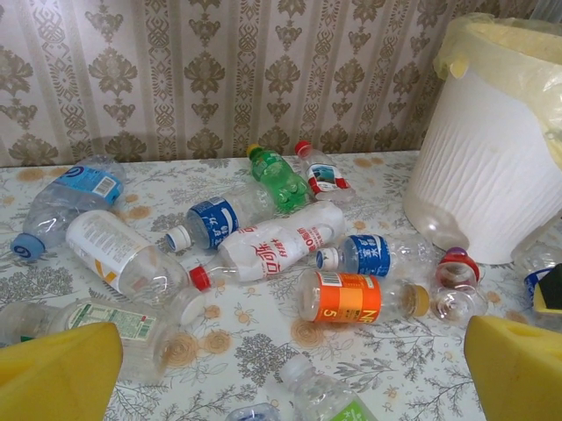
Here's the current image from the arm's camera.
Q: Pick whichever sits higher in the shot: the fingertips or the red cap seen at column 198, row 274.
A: The red cap seen at column 198, row 274
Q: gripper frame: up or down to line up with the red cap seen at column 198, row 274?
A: Down
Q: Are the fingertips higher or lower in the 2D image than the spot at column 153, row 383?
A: Higher
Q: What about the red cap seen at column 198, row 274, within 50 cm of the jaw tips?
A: Yes
